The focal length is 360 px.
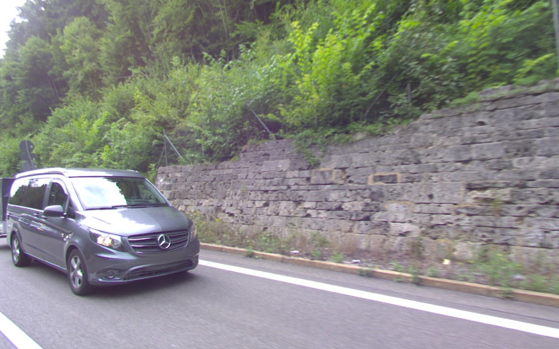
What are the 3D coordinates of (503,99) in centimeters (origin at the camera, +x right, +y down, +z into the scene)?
(385, -125, 627)

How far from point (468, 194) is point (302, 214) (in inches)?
136

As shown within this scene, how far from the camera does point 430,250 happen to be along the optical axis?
20.5 feet

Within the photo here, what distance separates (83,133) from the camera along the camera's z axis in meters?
19.8

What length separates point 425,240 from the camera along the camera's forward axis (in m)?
6.35

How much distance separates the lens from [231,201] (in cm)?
1001

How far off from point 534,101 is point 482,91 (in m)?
0.92

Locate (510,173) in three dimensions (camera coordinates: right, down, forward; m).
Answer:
(3.75, -0.01, 5.87)

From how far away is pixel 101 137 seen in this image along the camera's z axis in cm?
1859

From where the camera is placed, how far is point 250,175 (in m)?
9.75

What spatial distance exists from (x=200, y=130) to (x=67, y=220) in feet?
18.7

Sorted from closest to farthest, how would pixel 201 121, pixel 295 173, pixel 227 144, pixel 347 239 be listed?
pixel 347 239 < pixel 295 173 < pixel 227 144 < pixel 201 121

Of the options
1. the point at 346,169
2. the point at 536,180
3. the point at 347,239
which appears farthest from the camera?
the point at 346,169

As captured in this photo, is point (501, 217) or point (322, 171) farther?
point (322, 171)

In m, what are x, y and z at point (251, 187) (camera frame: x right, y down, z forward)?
(-0.76, 0.35, 9.62)

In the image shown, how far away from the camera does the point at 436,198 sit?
6.56 m

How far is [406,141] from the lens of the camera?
282 inches

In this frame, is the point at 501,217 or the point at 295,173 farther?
the point at 295,173

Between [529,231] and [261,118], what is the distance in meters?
7.37

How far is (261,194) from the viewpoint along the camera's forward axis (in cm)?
934

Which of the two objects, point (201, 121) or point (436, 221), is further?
point (201, 121)

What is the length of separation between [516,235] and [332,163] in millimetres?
3766

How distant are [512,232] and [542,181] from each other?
88 cm
